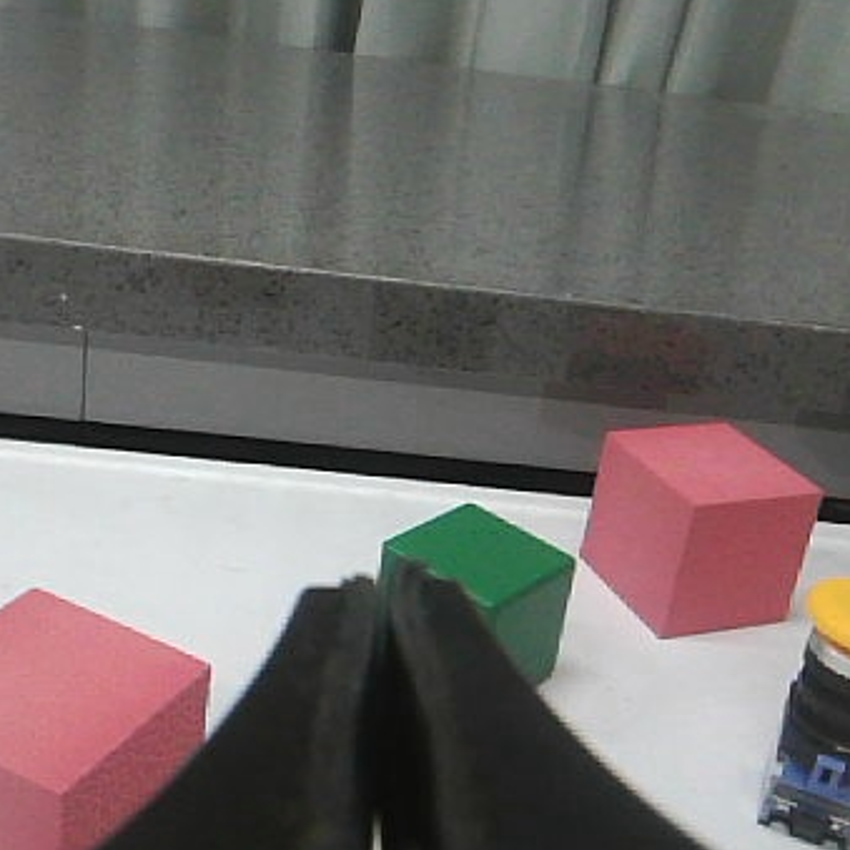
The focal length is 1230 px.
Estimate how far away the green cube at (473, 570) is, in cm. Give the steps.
Real size: about 6.1 cm
Endpoints: (410, 532), (562, 625)
Size in pixels = sqrt((562 - 410)^2 + (625 - 532)^2) = 178 px
Distance = focal length * real size / size in pixels = 1230 * 6.1 / 178 = 42.2 cm
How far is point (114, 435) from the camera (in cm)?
57.8
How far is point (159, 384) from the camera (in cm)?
55.9
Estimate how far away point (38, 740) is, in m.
0.30
